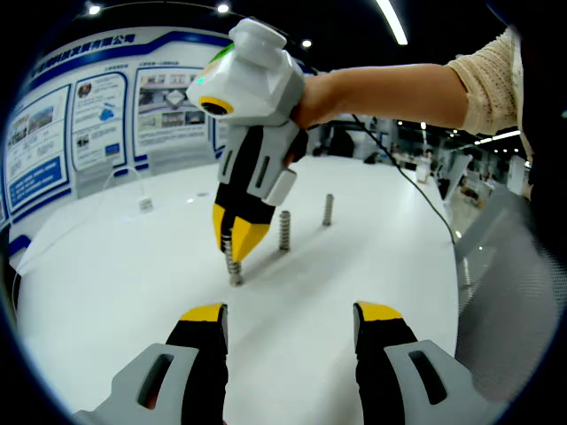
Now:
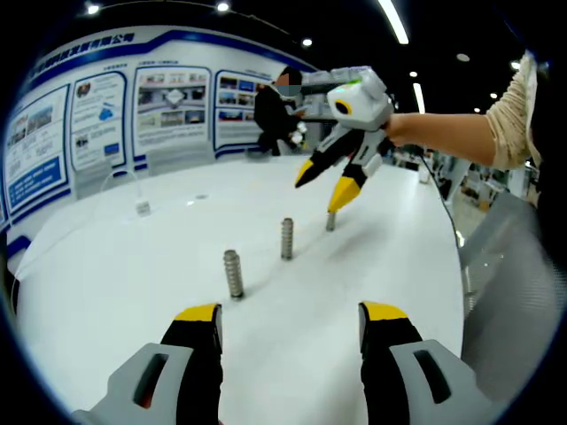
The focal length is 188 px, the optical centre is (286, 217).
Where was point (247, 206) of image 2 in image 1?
hidden
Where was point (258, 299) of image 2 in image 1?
[257, 291]
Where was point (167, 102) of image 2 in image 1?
[168, 103]
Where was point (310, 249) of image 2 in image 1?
[307, 242]
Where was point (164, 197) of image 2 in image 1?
[165, 195]
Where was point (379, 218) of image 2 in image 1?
[375, 214]
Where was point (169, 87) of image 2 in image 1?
[170, 88]
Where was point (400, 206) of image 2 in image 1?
[396, 204]
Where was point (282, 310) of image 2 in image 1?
[279, 298]
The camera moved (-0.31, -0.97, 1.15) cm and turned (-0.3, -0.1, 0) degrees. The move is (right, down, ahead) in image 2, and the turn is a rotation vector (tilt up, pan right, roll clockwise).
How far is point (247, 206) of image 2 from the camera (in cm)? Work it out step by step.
In image 1: hidden, so can't triangulate
Estimated depth ≈ 42.2 cm
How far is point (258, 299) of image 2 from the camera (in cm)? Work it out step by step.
In image 1: (257, 291)
Lens distortion: too large to triangulate
Estimated depth ≈ 18.5 cm
